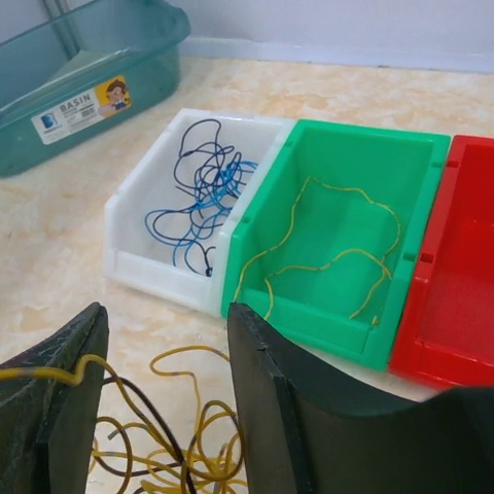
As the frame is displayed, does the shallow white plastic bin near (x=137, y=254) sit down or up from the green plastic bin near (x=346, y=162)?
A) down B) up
A
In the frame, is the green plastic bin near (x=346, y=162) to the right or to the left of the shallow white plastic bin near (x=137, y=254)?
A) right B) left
A
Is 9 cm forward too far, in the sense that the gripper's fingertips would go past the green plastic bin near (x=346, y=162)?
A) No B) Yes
A
